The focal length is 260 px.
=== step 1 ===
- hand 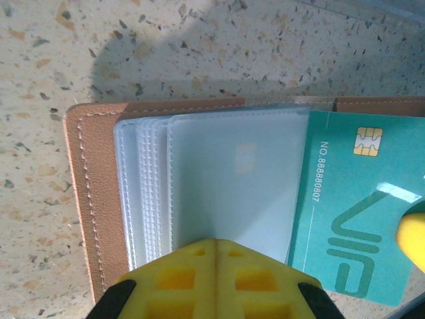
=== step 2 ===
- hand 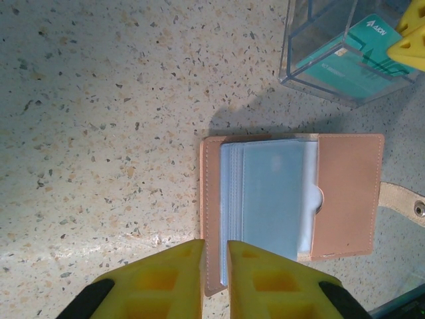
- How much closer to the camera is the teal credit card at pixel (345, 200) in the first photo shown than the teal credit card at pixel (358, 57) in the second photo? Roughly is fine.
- 6 centimeters
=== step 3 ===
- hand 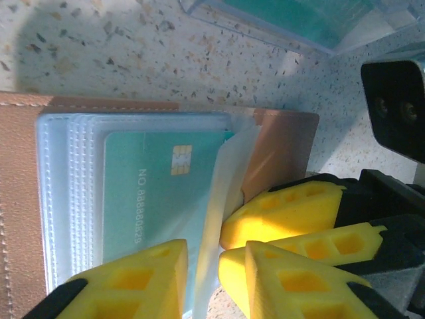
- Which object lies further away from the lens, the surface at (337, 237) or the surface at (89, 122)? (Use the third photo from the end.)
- the surface at (337, 237)
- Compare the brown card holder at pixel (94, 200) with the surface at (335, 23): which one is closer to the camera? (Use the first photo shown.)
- the brown card holder at pixel (94, 200)
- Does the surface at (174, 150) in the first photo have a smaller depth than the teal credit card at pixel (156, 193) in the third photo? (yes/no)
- yes
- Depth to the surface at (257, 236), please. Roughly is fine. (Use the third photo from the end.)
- about 10 centimeters
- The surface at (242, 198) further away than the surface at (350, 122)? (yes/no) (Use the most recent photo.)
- no
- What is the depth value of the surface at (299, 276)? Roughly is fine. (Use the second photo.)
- about 7 centimeters
